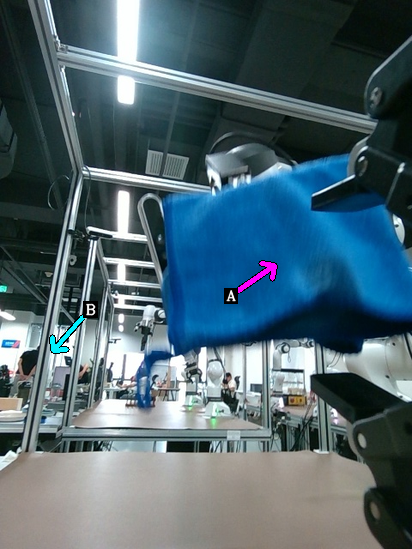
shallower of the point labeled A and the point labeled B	The point labeled A.
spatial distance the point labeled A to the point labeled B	51.1 inches.
